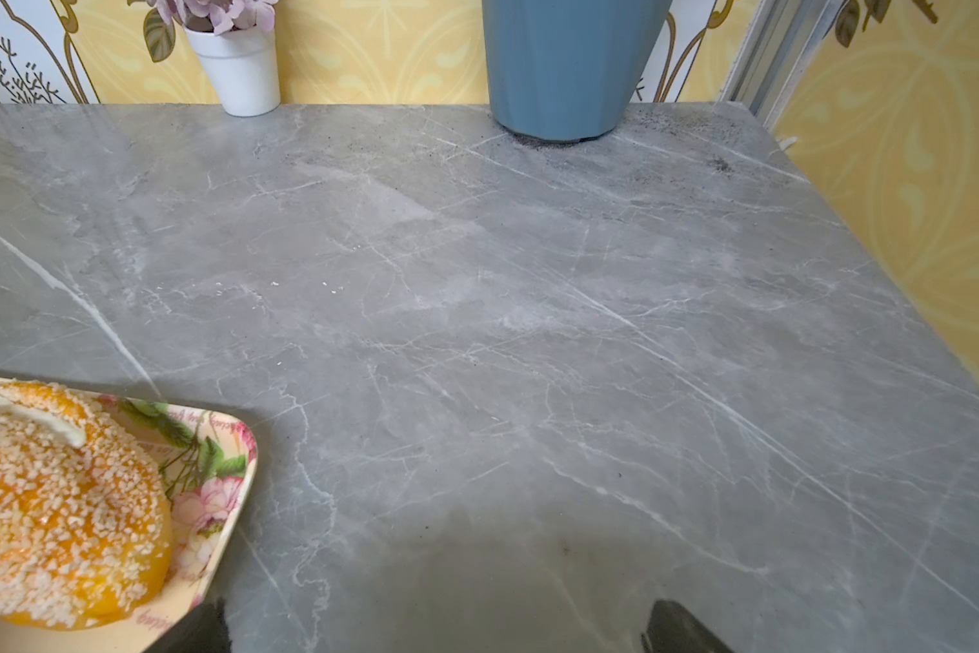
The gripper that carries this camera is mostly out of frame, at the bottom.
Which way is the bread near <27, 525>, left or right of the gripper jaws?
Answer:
left
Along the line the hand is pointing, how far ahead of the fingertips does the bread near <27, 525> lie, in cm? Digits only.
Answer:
3.5
